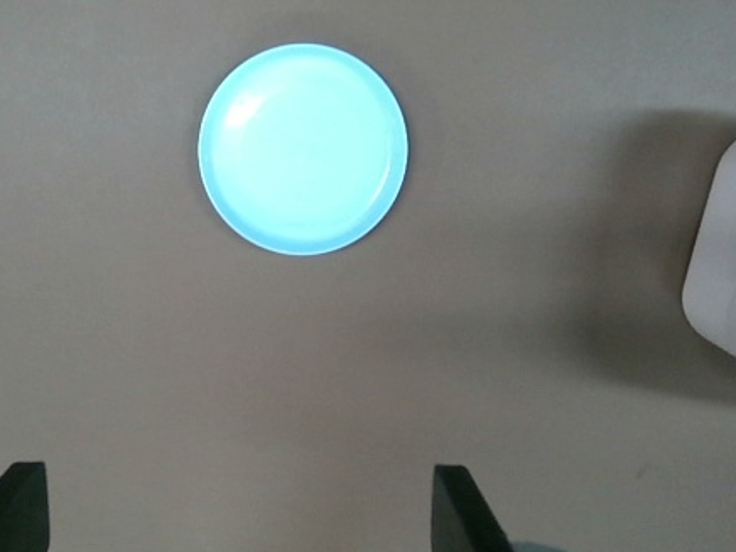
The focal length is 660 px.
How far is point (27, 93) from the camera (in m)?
0.605
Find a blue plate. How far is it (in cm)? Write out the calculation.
Position in the image: (303, 129)
Edges: (303, 44), (303, 254)
Span in pixels = 254 - 44 = 210 px
Actual span ≈ 18.6 cm
Depth = focal length · actual span / span in pixels = 660 · 18.6 / 210 = 58.5 cm
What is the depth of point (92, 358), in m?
0.642
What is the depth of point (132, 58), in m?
0.595
